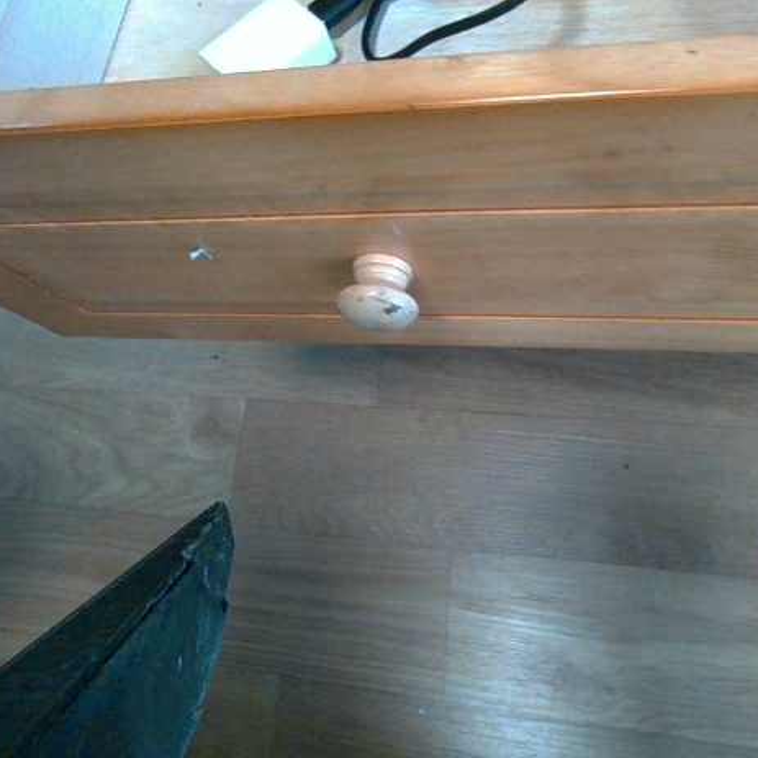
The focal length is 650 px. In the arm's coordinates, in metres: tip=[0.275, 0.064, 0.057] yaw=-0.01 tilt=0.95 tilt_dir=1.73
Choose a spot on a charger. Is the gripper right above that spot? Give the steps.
Charger: pixel (270, 38)
Where the gripper would land: (569, 622)
Error right in the picture: about -0.099 m
Error up in the picture: about 0.219 m
Picture right, in the arm's axes = (cos(yaw), sin(yaw)) = (cos(-0.01), sin(-0.01)) = (1.000, -0.010)
Picture up, in the arm's axes = (-sin(yaw), cos(yaw)) = (0.010, 1.000)
Move = error right * picture right + error up * picture up = -0.099 * (1.000, -0.010) + 0.219 * (0.010, 1.000) = (-0.097, 0.220) m
New position = tip + move = (0.275, 0.064) + (-0.097, 0.220) = (0.178, 0.284) m
Length of the move = sqrt((-0.097)^2 + 0.220^2) = 0.240 m
Lined up (within 0.02 m)? 0.240 >= 0.02, so no
